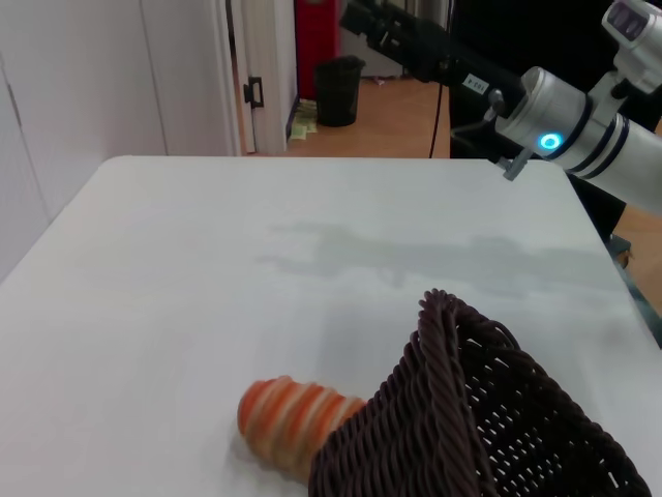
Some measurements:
Measured from the camera, the closer of pixel (427, 279) and pixel (327, 204) is pixel (427, 279).
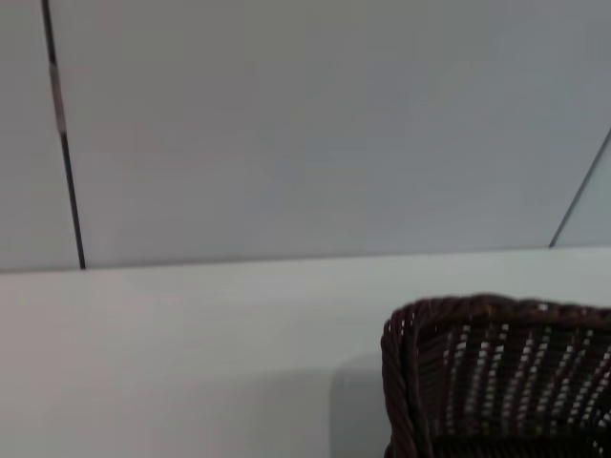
Measured from the camera, the closer of pixel (478, 234) and pixel (309, 52) is pixel (309, 52).
